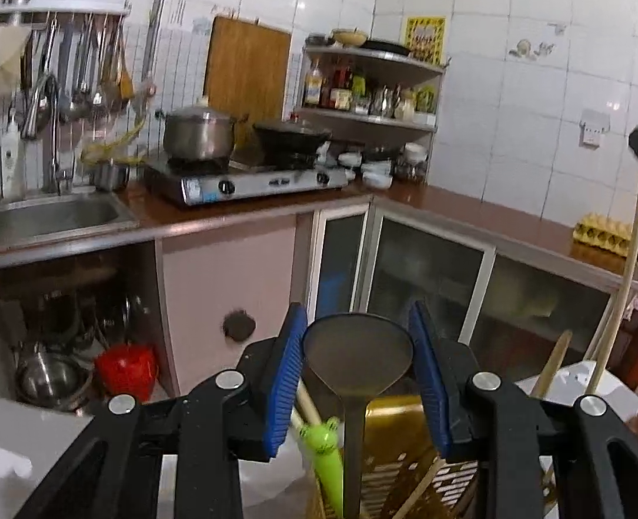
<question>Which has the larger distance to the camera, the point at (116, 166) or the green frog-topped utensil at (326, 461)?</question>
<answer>the point at (116, 166)</answer>
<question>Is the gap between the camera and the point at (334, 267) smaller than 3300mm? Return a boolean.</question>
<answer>true</answer>
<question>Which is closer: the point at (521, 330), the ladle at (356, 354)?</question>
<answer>the ladle at (356, 354)</answer>
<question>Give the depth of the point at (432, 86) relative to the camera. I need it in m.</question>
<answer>roughly 1.72m</answer>
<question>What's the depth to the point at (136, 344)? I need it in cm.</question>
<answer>roughly 117cm</answer>
